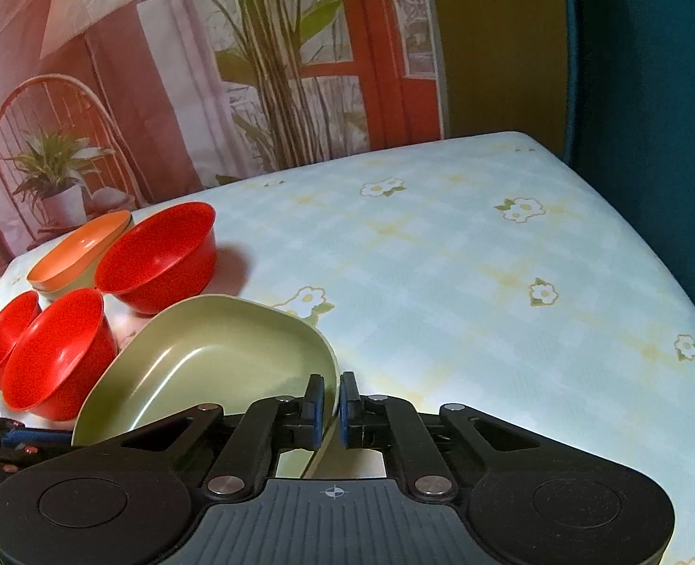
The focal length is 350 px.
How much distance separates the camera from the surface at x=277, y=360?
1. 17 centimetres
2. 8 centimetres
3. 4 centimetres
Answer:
1
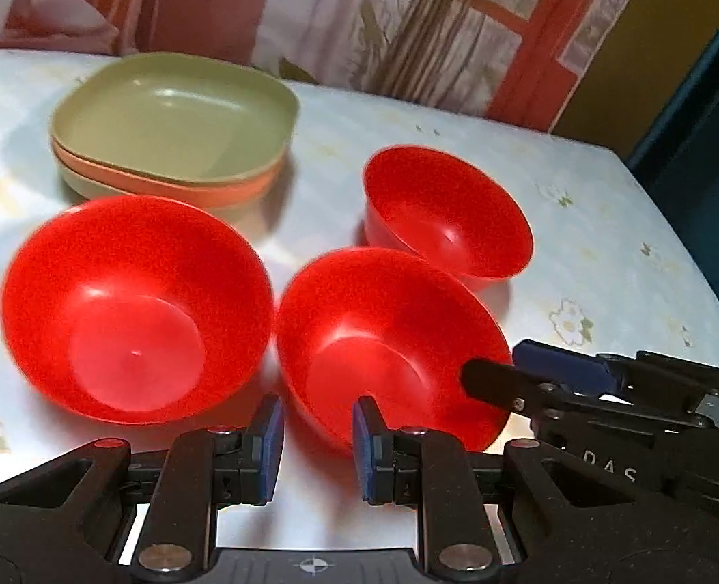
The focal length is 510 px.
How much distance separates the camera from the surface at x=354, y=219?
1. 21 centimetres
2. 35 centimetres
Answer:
2
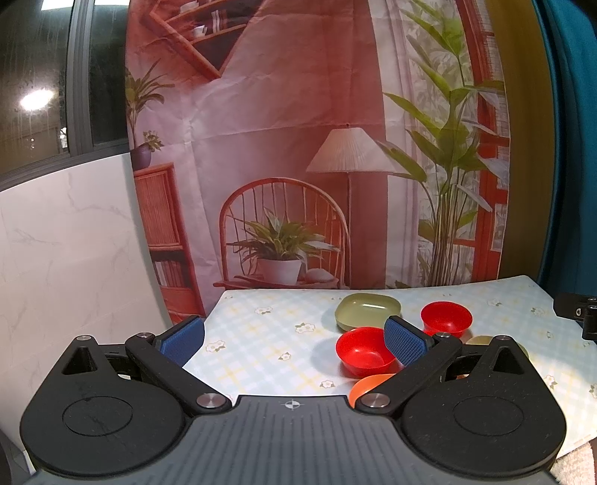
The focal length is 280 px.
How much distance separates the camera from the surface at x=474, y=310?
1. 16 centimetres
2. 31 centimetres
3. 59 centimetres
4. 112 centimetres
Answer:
3
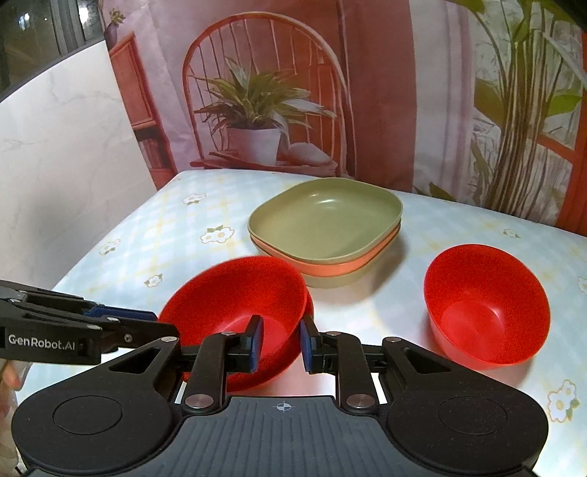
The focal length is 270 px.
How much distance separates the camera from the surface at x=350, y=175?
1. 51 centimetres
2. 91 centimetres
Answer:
1
